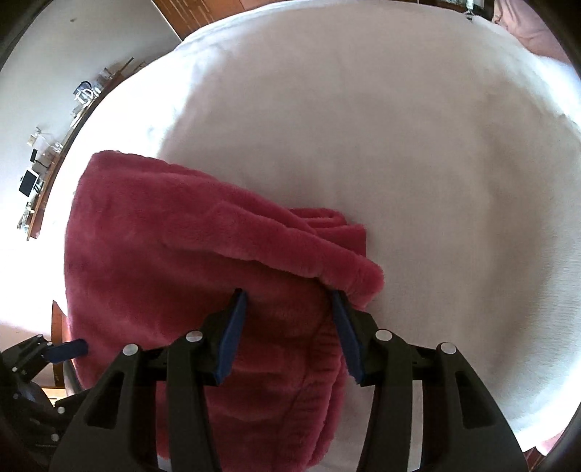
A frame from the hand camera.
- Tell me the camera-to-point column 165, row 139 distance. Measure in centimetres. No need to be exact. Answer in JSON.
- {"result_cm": 30}
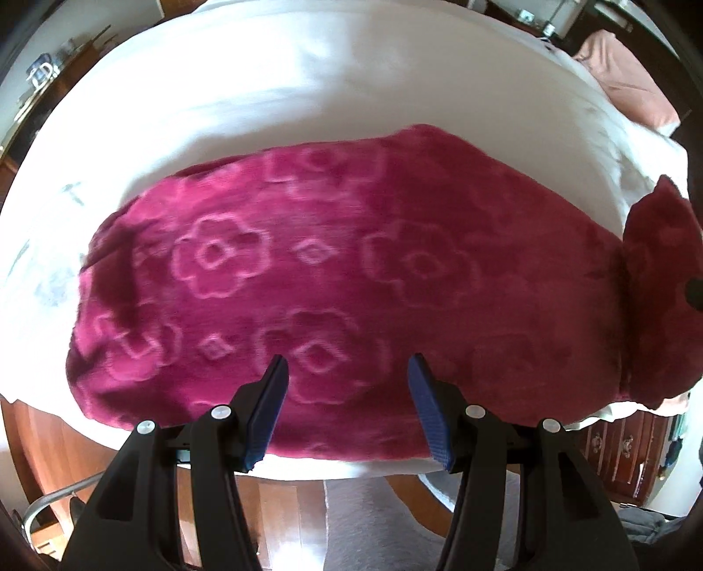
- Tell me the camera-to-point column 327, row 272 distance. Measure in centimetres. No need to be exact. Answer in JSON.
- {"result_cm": 22}
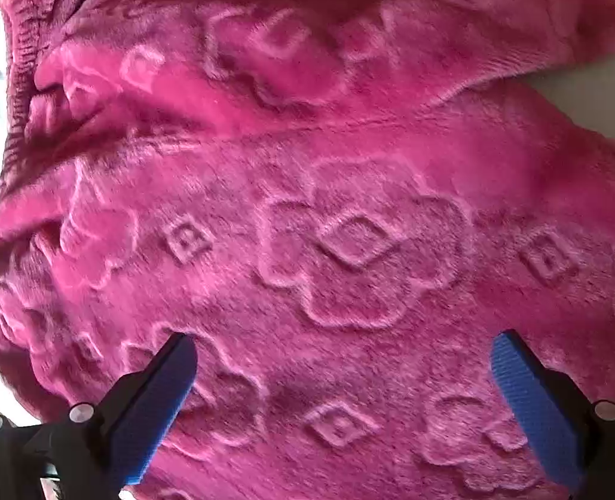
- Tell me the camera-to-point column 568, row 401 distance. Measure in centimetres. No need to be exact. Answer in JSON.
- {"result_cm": 7}
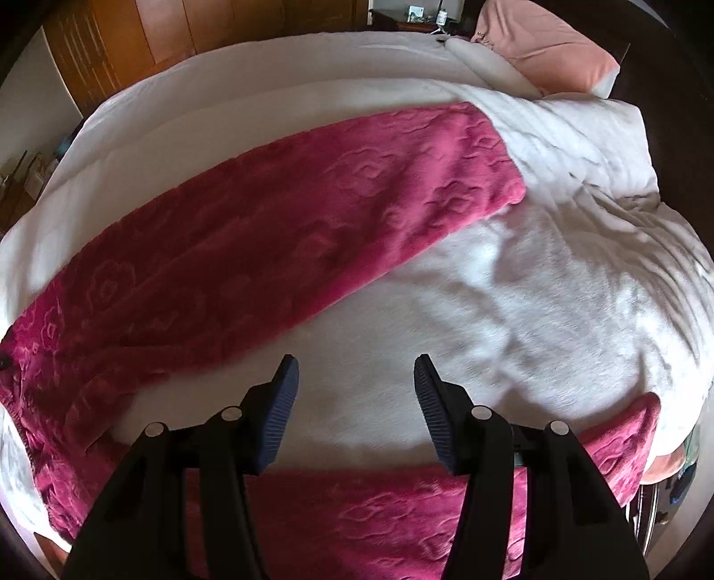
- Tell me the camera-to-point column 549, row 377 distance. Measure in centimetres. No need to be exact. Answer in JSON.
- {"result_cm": 19}
